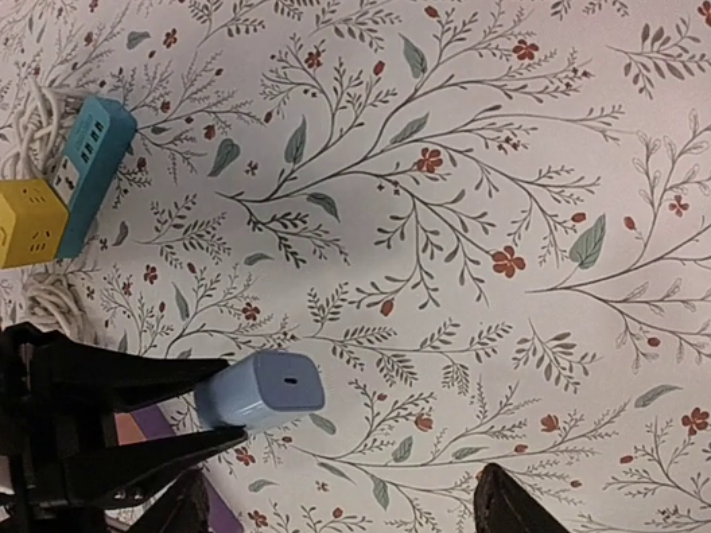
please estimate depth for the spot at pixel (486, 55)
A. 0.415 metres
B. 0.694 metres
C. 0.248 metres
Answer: C. 0.248 metres
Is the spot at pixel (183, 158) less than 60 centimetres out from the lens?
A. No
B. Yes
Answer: B. Yes
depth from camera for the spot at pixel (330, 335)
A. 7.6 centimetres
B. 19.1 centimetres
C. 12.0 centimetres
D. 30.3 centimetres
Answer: D. 30.3 centimetres
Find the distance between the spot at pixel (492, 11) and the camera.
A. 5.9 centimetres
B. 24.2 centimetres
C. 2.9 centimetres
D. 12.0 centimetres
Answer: B. 24.2 centimetres
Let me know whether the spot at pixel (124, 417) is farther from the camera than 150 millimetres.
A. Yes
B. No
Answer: A. Yes
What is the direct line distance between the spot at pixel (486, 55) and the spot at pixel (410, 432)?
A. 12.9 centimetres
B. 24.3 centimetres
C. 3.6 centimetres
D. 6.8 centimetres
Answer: B. 24.3 centimetres
